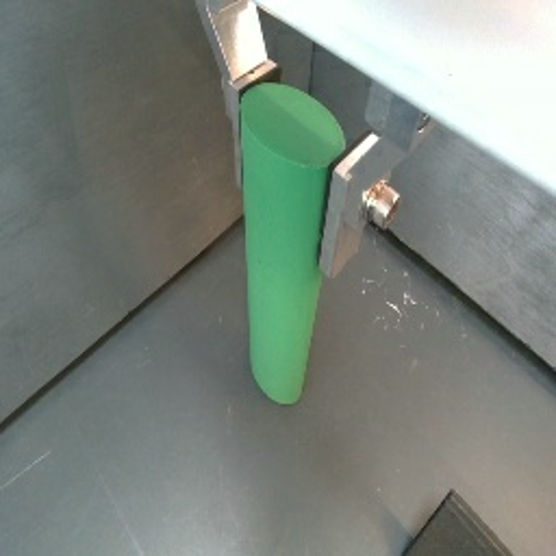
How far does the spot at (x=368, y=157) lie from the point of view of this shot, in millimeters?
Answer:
106 millimeters
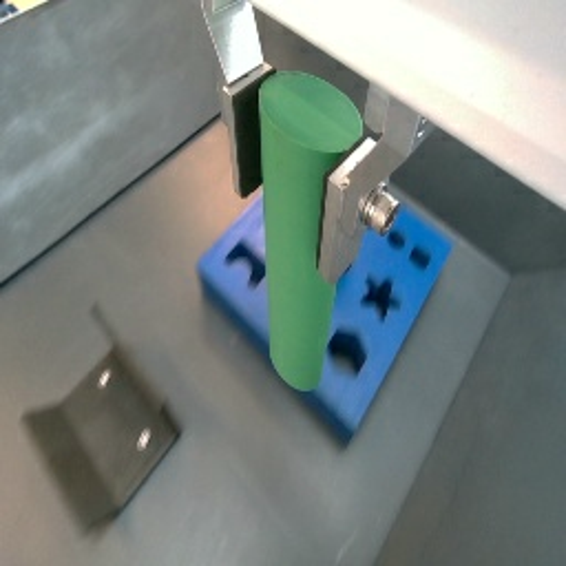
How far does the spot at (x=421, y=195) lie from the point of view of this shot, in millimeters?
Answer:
519 millimeters
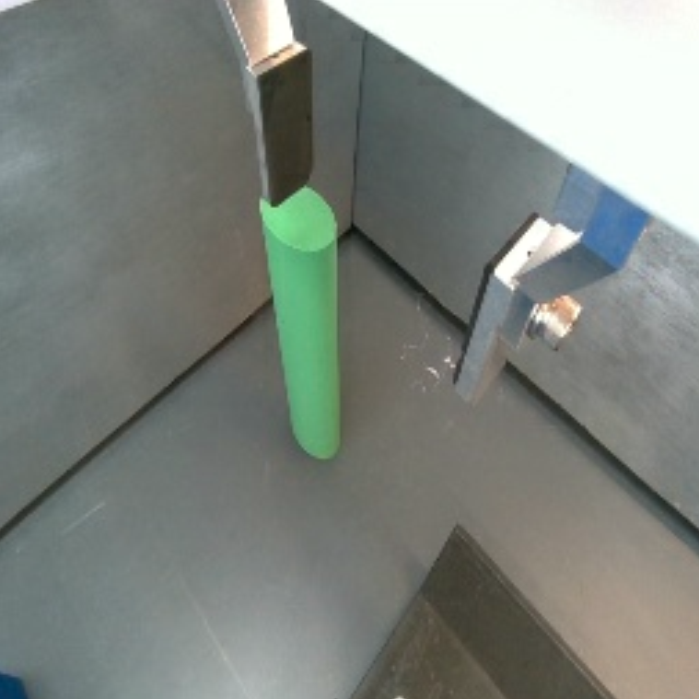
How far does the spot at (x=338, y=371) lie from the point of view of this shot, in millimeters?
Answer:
260 millimeters
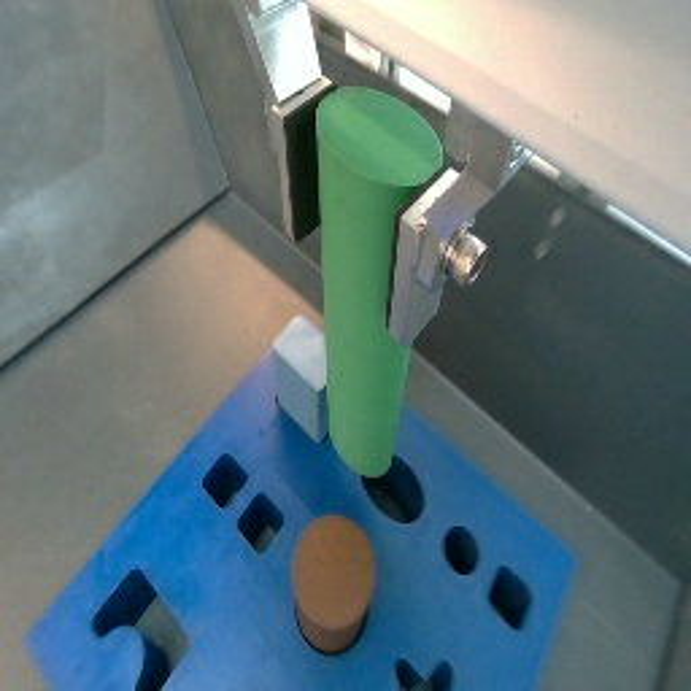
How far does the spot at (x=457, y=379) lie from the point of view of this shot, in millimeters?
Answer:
368 millimeters
